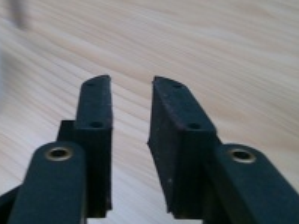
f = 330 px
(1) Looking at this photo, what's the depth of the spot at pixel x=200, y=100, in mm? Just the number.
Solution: 223
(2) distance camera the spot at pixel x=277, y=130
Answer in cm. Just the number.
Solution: 21.4
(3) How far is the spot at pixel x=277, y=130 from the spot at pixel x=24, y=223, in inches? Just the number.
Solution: 7.5
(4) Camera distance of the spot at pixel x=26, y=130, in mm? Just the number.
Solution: 181
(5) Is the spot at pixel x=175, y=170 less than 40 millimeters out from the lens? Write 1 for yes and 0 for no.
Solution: 0
